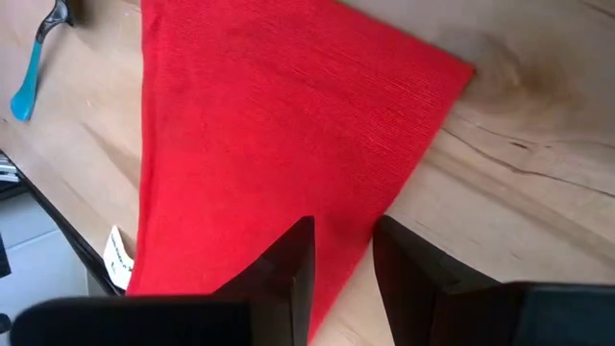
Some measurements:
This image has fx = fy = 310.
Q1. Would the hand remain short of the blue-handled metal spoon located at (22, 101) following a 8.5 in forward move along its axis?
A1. no

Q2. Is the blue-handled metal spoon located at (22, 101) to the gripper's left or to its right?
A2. That's left.

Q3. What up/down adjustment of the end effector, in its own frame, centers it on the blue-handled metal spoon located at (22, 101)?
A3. Shift 2.4 cm up.

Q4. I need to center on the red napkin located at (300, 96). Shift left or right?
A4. I'd say left.

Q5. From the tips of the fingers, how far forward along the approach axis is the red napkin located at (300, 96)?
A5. Estimated 1.6 cm.

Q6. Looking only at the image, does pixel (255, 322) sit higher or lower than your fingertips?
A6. In the image, pixel (255, 322) appears lower than the fingertips.

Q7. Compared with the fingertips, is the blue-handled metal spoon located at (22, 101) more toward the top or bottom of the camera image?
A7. The blue-handled metal spoon located at (22, 101) is nearer the top of the camera image than the fingertips.

